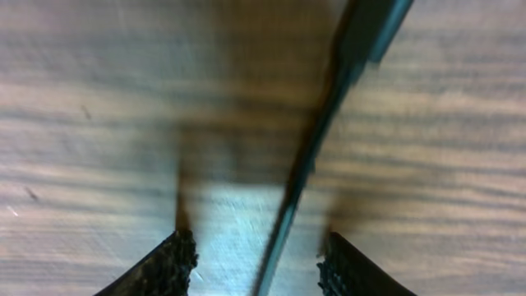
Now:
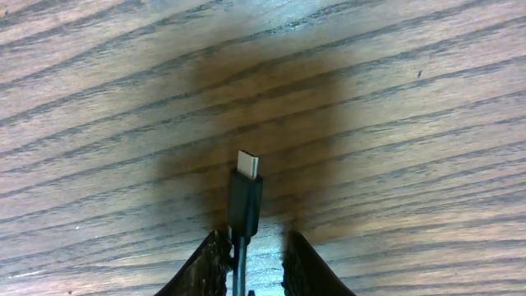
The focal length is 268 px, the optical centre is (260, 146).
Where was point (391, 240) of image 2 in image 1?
[511, 126]
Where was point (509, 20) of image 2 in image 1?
out of view
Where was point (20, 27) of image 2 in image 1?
out of view
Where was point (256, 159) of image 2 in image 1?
moved
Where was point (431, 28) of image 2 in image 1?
out of view
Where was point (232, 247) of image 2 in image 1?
on the gripper
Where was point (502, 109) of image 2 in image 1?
out of view
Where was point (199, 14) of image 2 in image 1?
out of view
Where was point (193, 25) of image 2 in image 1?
out of view
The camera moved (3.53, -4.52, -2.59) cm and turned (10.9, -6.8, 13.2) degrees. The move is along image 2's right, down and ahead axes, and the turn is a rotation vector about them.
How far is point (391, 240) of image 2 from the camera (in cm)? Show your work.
Same point in image 1: (511, 126)
Lens distortion: small
Without the rotation = (511, 126) rotated by (-10.9, 6.8, -13.2) degrees = (566, 110)
Disparity in x = 566 - 391 = 175 px
Pixels from centre = 566 - 260 = 306 px
Depth = (focal length * move right - pixels from centre * move ahead) / disparity = (268 * 3.53 - 306 * (-2.59)) / 175 = (946.04 - (-792.54)) / 175 = 1738.58 / 175 = 9.9 cm
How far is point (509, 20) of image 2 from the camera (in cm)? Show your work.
Same point in image 1: out of view, so can't triangulate
Depth ~ 8.0 cm
